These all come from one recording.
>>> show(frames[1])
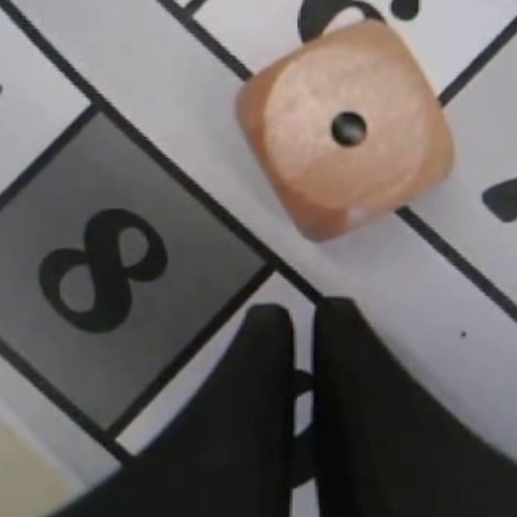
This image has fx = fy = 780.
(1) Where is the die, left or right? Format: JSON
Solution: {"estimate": "right"}
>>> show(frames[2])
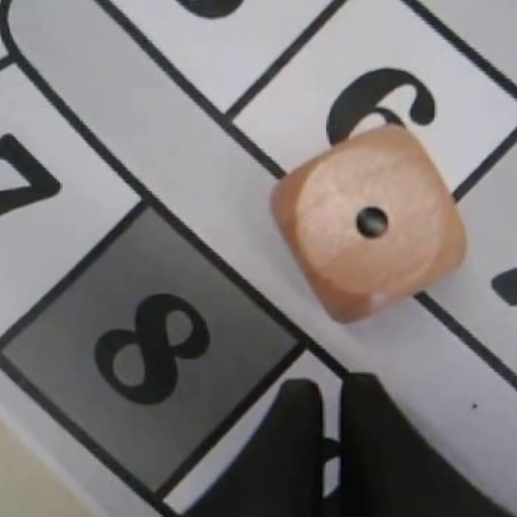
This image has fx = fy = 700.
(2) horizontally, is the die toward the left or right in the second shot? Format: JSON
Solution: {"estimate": "right"}
